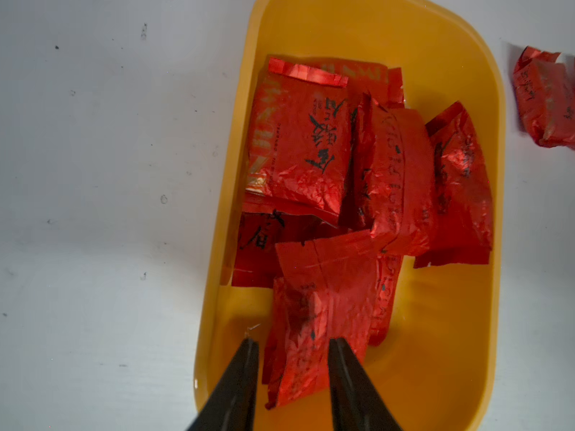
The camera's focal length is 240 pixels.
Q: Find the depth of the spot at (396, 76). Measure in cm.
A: 17.6 cm.
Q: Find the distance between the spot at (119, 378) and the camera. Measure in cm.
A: 15.5 cm.
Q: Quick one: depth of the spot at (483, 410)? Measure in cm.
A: 13.6 cm.
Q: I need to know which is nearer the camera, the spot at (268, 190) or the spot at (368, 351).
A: The spot at (268, 190).
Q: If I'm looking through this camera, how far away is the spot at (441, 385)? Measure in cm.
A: 16.0 cm.
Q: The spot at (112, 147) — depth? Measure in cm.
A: 16.0 cm.
